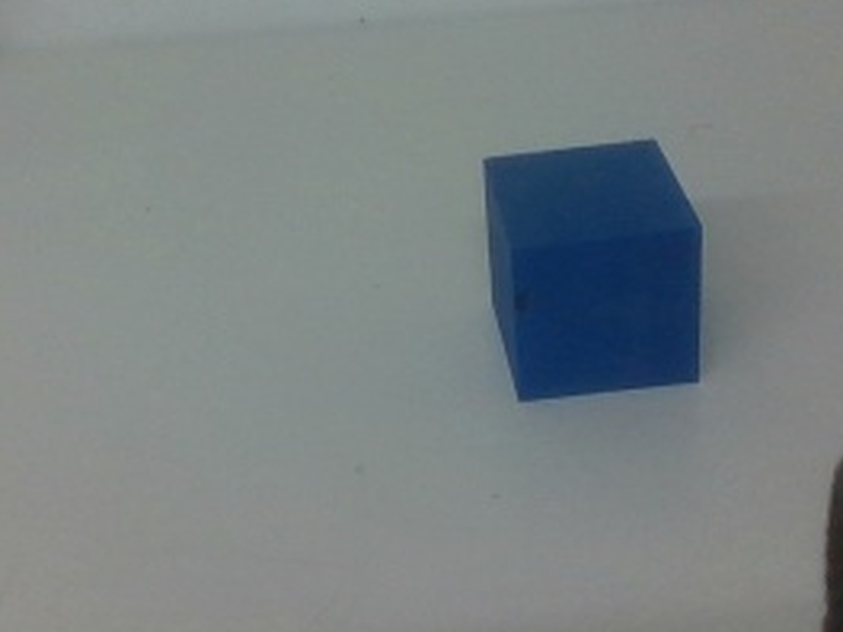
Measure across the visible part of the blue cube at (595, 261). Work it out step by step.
Real size ≈ 6.8 cm
Endpoints: (582, 147), (611, 388)
Size in pixels = √((611 − 582)² + (388 − 147)²) = 243 px
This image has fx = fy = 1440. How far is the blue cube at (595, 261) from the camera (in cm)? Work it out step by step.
Distance = focal length × real size / size in pixels = 1440 × 6.8 / 243 = 40.3 cm
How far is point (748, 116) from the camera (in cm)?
53.6
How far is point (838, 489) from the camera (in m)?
0.12
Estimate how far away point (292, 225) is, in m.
0.50
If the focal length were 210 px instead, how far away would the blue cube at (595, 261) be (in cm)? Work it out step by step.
Distance = focal length × real size / size in pixels = 210 × 6.8 / 243 = 5.9 cm
